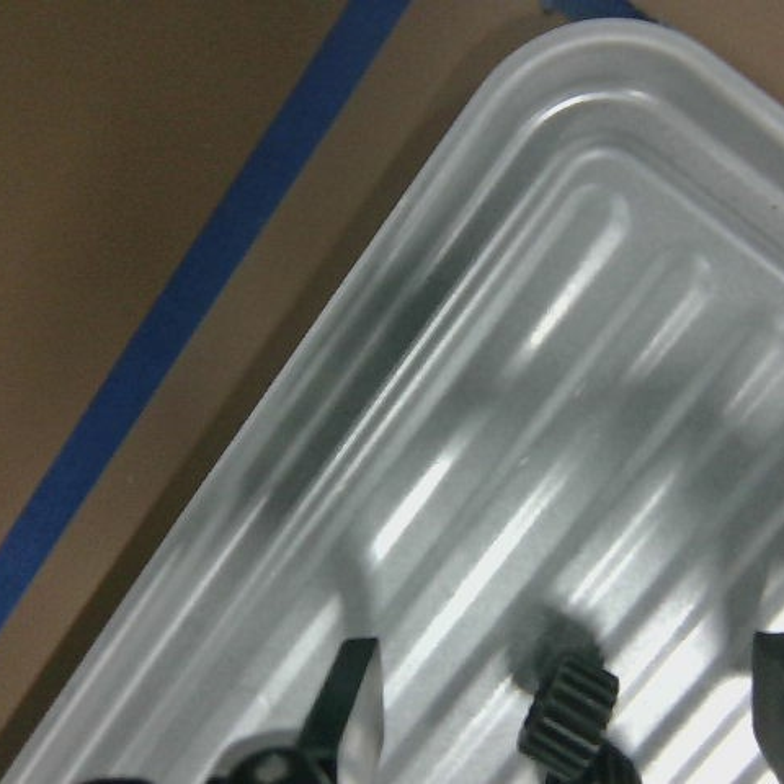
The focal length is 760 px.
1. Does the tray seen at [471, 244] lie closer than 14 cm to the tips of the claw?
Yes.
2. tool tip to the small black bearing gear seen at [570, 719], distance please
16 mm.
